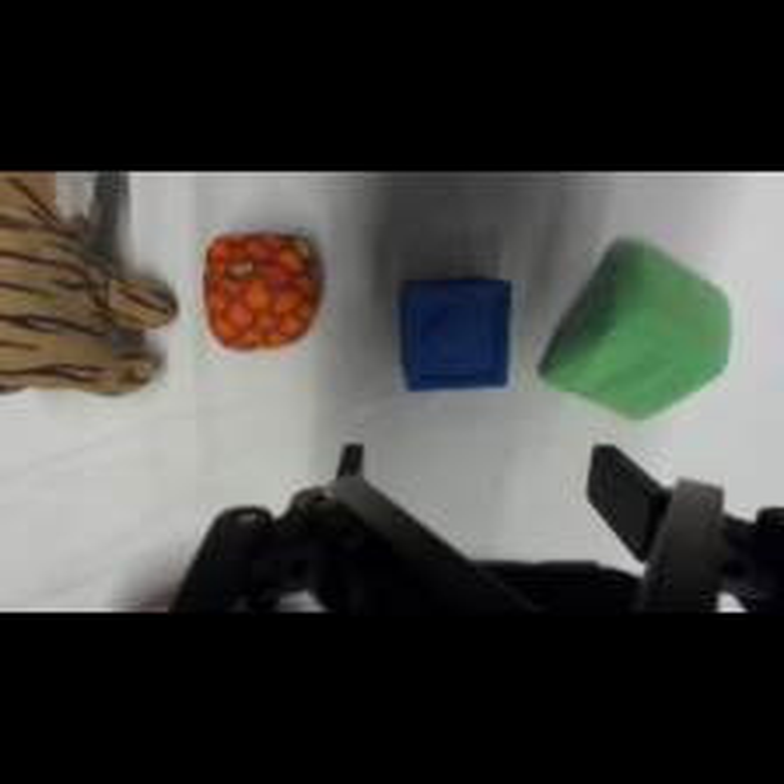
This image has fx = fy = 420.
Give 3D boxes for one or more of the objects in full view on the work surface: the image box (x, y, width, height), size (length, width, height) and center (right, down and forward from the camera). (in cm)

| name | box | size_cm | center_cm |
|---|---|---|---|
| orange patterned beanbag | [203, 234, 115, 120] | [6.0, 5.7, 5.5] | [-7.0, -5.4, 23.5] |
| green block | [539, 245, 193, 175] | [9.4, 8.1, 4.6] | [15.0, -3.3, 25.4] |

